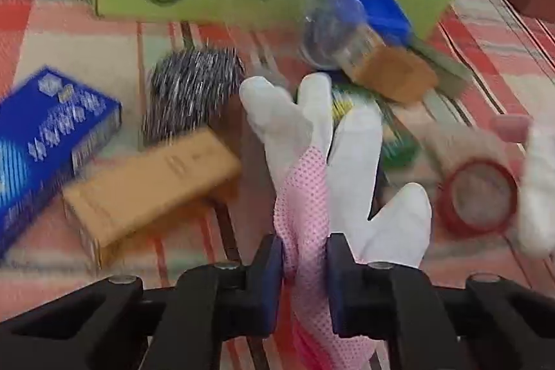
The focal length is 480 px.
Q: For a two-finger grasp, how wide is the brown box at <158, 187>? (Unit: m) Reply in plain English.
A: My estimate is 0.037 m.
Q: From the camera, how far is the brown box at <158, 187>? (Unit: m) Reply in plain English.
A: Maybe 0.198 m.
